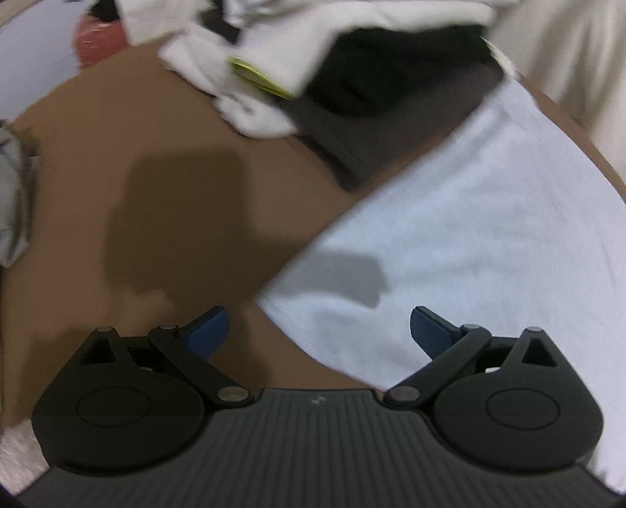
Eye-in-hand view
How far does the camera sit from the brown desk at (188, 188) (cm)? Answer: 19.3 cm
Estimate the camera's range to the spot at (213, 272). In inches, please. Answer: 6.8 in
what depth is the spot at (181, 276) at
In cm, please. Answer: 16.9 cm
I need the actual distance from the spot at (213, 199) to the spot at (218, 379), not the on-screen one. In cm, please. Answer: 15.1 cm
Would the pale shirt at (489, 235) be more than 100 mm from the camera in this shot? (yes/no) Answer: Yes
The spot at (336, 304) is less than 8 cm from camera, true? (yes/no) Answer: No
